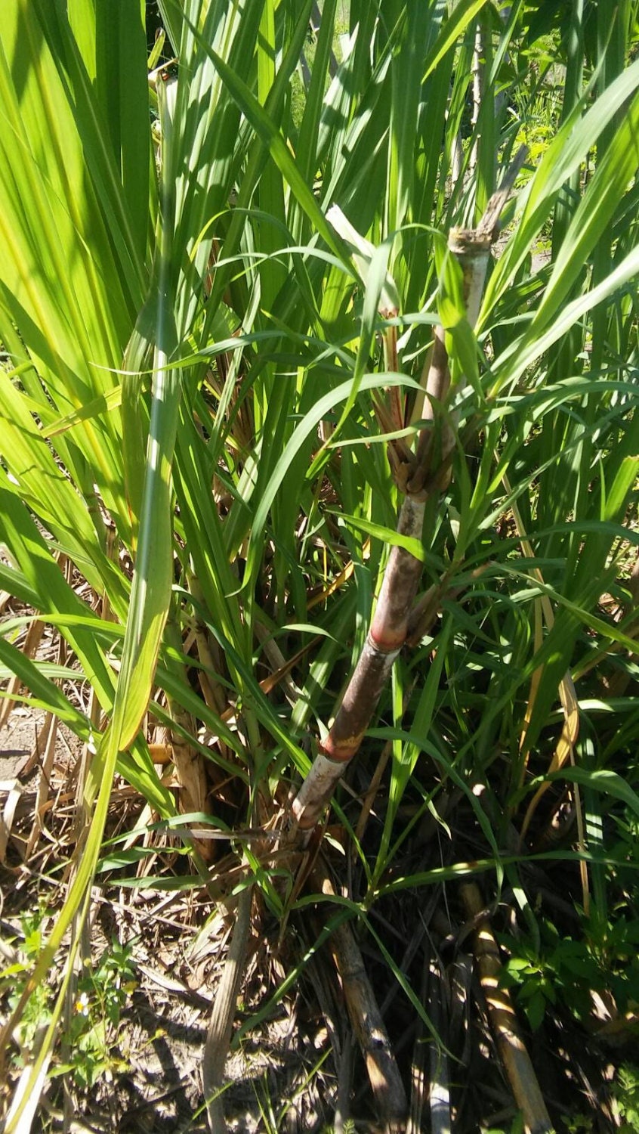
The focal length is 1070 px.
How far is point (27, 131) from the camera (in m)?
0.993
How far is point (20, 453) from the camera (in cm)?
109.9
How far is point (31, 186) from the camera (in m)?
0.978
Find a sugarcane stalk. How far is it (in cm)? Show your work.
Pixel: (412, 525)
Edge pixels: (310, 825), (525, 151)
Size in the image = √((525 - 310)² + (825 - 151)²) = 707 px
Physical size ≈ 61.0 cm
Depth = focal length × physical size / size in the image = 1070 × 61.0 / 707 = 92.3 cm
